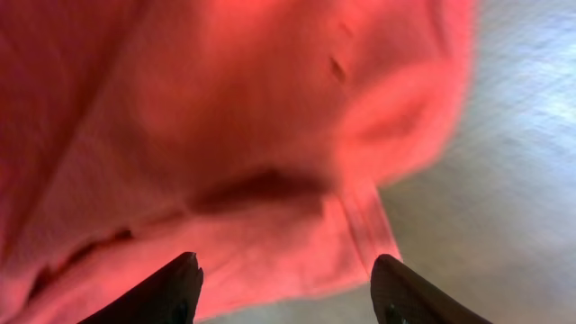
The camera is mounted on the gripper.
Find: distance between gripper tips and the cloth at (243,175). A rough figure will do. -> 0.04 m
